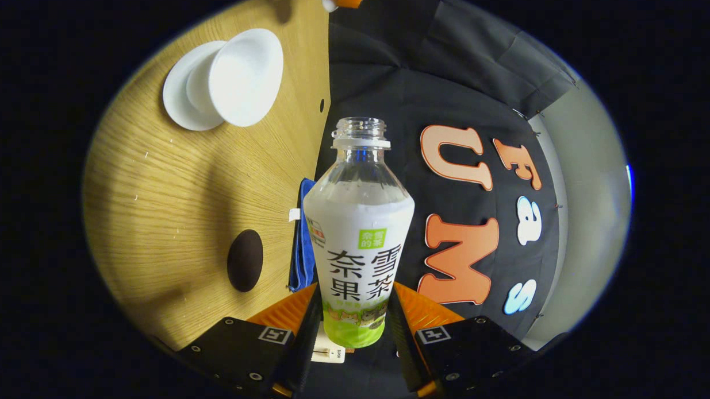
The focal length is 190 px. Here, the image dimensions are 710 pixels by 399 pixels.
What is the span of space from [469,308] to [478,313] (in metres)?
0.072

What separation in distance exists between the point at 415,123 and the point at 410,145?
0.127 metres

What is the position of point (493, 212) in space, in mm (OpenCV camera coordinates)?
(523, 53, 555)

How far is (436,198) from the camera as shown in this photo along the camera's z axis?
1.837 ft

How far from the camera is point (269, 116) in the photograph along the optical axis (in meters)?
0.216

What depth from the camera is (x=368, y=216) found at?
0.075 meters

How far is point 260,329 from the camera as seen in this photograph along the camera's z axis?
5.8 centimetres

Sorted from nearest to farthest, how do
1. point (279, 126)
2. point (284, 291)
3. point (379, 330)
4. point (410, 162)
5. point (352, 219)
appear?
point (352, 219)
point (379, 330)
point (279, 126)
point (284, 291)
point (410, 162)

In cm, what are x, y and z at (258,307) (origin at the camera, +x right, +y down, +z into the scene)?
(-15.1, 19.1, 21.3)

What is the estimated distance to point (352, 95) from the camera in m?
0.653

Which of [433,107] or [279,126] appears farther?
[433,107]

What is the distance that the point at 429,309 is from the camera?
0.289 feet

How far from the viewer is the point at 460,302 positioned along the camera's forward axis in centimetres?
45.9

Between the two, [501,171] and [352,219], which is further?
[501,171]

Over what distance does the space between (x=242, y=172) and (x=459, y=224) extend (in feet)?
1.980

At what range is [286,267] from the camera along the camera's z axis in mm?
354

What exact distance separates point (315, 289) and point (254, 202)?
15.6 cm

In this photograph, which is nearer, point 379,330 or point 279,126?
point 379,330

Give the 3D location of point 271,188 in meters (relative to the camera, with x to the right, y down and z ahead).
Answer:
(-0.129, -0.020, 0.265)

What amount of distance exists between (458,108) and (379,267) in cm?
92.3

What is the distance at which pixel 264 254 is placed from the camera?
0.829 ft

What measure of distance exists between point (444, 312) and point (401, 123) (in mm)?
691

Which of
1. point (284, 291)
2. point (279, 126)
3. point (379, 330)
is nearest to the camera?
point (379, 330)
